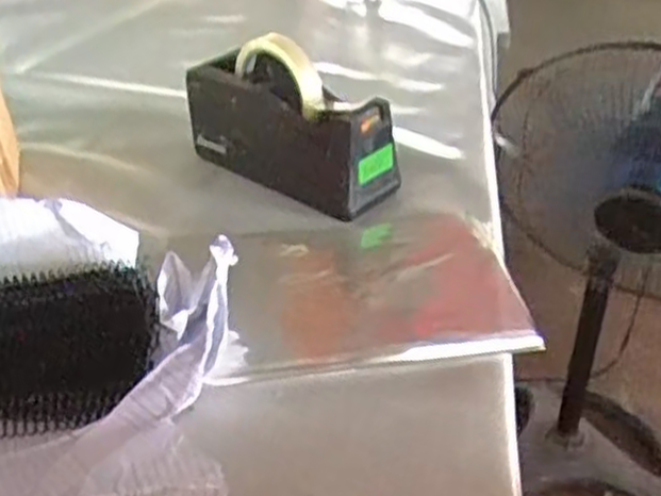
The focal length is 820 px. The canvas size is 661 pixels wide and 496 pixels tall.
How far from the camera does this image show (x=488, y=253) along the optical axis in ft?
2.125

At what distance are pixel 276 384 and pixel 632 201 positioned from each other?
1.746 ft

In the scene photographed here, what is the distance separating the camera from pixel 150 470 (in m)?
0.477

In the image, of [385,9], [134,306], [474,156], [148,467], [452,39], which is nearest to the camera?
[148,467]

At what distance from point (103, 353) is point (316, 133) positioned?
25.6cm

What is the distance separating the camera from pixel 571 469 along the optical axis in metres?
1.388

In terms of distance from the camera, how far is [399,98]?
2.912 ft

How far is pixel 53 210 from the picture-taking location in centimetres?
60.0

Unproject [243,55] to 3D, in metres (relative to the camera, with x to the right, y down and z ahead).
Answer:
(-0.077, -0.169, 0.721)

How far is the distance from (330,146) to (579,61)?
370 millimetres

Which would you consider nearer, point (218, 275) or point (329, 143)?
point (218, 275)

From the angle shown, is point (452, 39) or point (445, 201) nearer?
point (445, 201)

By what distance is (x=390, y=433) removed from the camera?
20.01 inches

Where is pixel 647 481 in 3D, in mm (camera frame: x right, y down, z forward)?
(526, 388, 1383)

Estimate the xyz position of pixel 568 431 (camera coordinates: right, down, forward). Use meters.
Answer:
(0.425, 0.328, 1.483)

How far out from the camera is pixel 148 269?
1.958 ft

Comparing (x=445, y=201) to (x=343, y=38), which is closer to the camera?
(x=445, y=201)

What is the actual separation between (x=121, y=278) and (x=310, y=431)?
0.189 m

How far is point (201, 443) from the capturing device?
1.623 feet

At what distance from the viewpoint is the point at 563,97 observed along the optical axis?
3.228 ft

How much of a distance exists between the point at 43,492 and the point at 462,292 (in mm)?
328

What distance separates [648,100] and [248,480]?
0.720 m

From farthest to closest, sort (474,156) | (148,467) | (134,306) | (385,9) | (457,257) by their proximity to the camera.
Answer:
1. (385,9)
2. (474,156)
3. (457,257)
4. (134,306)
5. (148,467)
